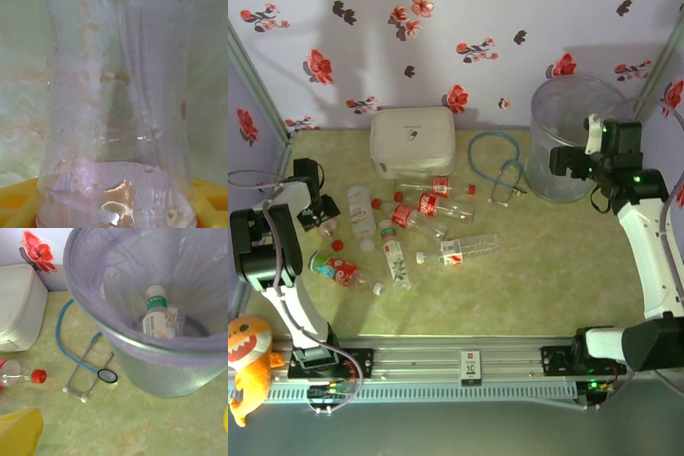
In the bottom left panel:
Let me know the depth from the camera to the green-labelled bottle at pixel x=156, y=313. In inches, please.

13.4

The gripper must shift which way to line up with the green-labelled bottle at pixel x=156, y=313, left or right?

right

